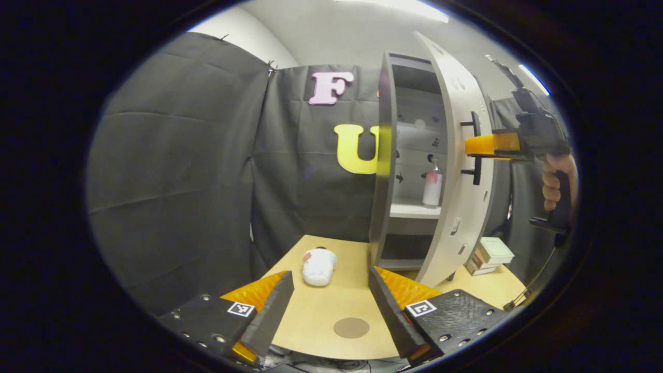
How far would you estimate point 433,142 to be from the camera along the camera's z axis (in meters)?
0.67

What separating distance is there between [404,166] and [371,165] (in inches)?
9.20

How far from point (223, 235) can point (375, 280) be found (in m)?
0.92

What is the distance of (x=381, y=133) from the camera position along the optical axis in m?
0.65

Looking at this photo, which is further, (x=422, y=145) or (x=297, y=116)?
(x=297, y=116)

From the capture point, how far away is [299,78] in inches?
36.89

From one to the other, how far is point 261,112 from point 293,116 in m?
0.24

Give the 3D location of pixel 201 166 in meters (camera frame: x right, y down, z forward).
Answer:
(-0.635, -0.132, 0.626)

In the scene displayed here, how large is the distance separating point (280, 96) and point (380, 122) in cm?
75.5

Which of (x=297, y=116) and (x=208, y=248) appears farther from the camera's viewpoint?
(x=297, y=116)

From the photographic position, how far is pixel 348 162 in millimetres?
940

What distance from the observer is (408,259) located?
510 mm

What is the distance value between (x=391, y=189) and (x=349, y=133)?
1.991 ft

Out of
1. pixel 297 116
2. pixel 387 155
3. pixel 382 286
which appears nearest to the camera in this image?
pixel 382 286

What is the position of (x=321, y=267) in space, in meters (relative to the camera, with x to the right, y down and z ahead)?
(-0.032, 0.322, 0.545)

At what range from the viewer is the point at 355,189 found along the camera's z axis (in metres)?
0.95

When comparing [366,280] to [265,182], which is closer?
[366,280]

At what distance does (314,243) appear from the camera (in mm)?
920

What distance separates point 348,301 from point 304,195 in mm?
722

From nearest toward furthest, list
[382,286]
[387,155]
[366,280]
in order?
[382,286]
[387,155]
[366,280]

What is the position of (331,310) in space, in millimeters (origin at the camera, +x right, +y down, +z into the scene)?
(2, 453, 408)

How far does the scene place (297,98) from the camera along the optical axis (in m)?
0.95

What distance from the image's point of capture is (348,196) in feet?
3.15
